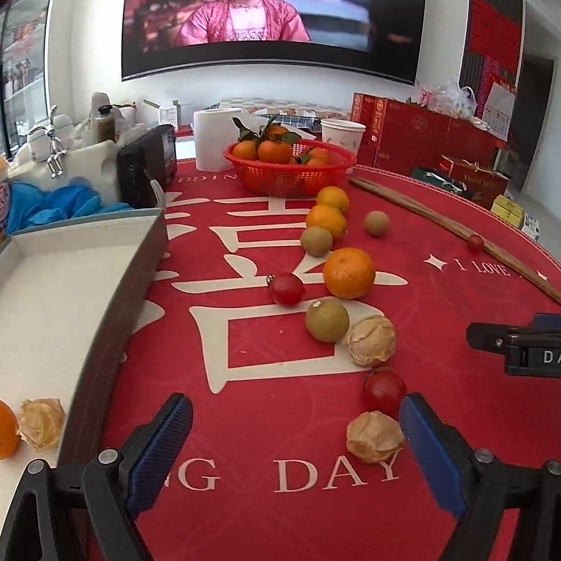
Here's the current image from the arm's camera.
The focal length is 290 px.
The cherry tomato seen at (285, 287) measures 2 cm across.
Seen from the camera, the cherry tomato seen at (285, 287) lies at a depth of 18 cm.
